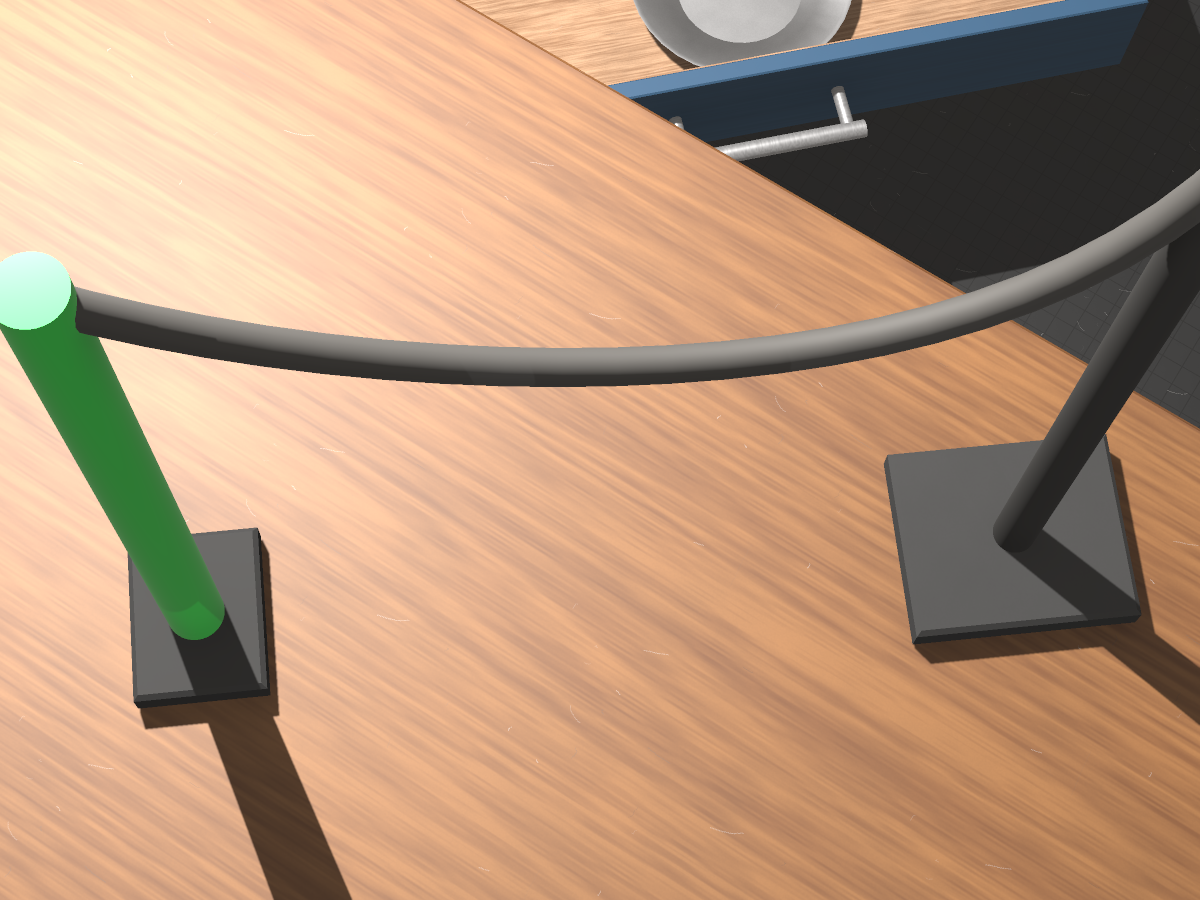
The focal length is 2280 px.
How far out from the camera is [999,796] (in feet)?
2.947

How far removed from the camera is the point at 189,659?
894mm

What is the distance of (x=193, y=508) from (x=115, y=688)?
80mm

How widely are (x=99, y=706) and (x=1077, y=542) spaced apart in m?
0.396

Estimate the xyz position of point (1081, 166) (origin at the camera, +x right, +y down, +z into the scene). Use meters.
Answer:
(0.357, -0.210, 1.693)

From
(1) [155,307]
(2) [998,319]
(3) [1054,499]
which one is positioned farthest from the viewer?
(3) [1054,499]

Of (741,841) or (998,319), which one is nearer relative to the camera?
(998,319)

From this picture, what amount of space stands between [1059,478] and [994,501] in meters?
0.093

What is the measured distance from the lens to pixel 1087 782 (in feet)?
2.956

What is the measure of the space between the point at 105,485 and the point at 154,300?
0.252 m

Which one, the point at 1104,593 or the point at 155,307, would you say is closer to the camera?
the point at 155,307

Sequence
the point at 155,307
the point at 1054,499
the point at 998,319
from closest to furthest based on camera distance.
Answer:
the point at 155,307 < the point at 998,319 < the point at 1054,499

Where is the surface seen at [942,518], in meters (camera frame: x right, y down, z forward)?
(0.138, 0.028, 0.921)

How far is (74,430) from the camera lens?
2.221ft

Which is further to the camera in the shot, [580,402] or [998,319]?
[580,402]

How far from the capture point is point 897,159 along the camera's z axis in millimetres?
1692

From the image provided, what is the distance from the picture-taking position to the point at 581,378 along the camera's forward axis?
0.698m

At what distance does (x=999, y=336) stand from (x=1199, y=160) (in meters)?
0.800

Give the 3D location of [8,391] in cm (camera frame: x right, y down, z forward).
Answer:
(-24.5, -2.4, 94.7)

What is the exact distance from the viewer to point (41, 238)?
3.186ft

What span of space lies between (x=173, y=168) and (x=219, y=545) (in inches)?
7.02

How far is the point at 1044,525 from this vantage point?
2.936 ft

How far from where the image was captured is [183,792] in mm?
891
